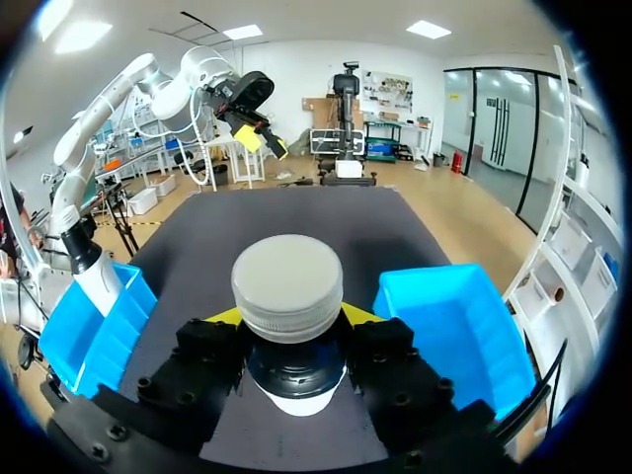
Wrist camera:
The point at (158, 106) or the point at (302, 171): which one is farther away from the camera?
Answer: the point at (302, 171)
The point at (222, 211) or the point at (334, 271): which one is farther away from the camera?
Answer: the point at (222, 211)
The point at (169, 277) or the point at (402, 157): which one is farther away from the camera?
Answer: the point at (402, 157)
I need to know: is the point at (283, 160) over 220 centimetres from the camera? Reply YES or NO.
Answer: YES
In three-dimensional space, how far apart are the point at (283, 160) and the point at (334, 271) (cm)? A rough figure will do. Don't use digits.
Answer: three hundred ninety centimetres
